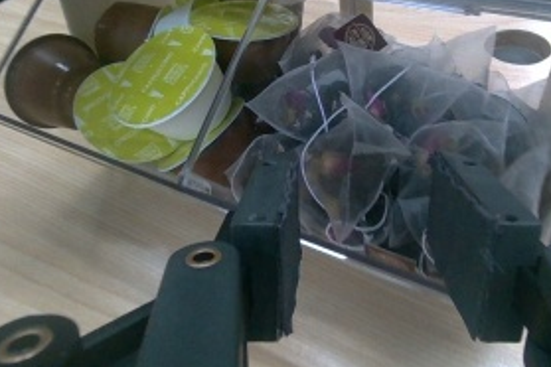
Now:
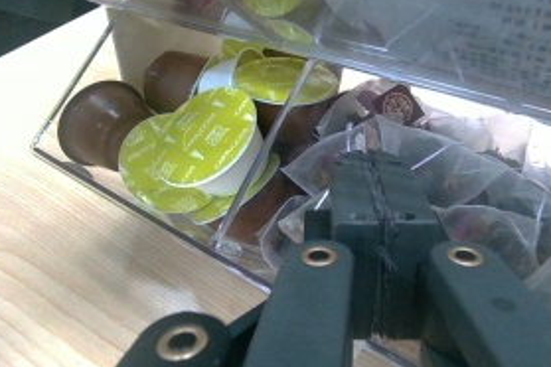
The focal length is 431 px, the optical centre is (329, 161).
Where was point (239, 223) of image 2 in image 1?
[207, 164]
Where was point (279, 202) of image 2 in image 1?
[246, 142]
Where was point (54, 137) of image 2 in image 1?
[2, 98]
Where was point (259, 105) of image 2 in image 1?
[218, 42]
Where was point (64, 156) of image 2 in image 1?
[15, 117]
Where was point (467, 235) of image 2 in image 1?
[436, 151]
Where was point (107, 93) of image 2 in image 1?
[54, 47]
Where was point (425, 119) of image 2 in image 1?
[389, 50]
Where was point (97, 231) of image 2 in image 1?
[61, 200]
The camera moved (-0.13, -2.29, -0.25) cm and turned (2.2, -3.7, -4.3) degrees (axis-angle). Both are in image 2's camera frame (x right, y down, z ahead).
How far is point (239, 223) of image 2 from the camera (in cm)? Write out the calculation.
In image 1: (207, 164)
Lens distortion: small
Without the rotation = (207, 164) rotated by (-2.2, 3.7, 4.3) degrees = (236, 172)
Shift in y = 172 - 223 = -51 px
Pixels from centre = 172 - 161 = 11 px
Depth = (focal length × move down - pixels from centre × move ahead) / shift = (431 × (-2.29) - 11 × (-0.25)) / (-51) = (-986.99 - (-2.75)) / (-51) = -984.24 / (-51) = 19.3 cm
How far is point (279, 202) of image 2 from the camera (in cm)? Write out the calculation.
In image 1: (246, 142)
Lens distortion: small
Without the rotation = (246, 142) rotated by (-2.2, 3.7, 4.3) degrees = (276, 154)
Shift in y = 154 - 202 = -48 px
Pixels from centre = 154 - 161 = -7 px
Depth = (focal length × move down - pixels from centre × move ahead) / shift = (431 × (-2.29) - (-7) × (-0.25)) / (-48) = (-986.99 - 1.75) / (-48) = -988.74 / (-48) = 20.6 cm
